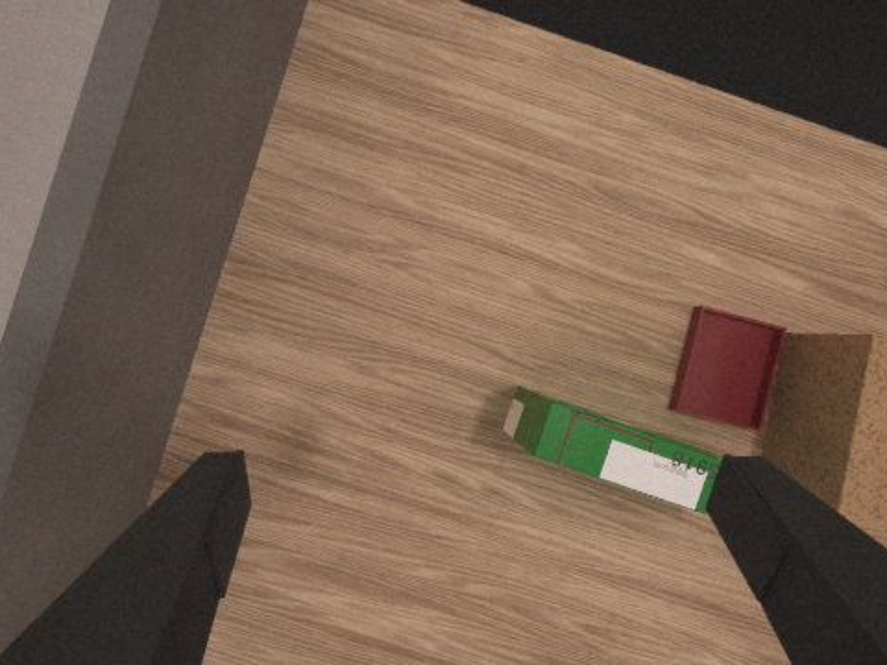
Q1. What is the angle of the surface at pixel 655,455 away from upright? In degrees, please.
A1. 90

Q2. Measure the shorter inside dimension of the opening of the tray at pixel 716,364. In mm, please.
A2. 64

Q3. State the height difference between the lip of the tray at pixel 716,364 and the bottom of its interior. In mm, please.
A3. 11

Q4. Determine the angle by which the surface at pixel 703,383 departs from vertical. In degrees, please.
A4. 90

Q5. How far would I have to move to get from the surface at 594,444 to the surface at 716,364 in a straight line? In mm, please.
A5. 167

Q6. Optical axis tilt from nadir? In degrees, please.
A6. 6

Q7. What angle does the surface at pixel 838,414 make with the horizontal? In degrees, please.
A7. 90

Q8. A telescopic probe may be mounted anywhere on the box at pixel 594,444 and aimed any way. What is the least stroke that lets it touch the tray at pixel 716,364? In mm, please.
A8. 21

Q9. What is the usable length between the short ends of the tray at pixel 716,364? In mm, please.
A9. 78

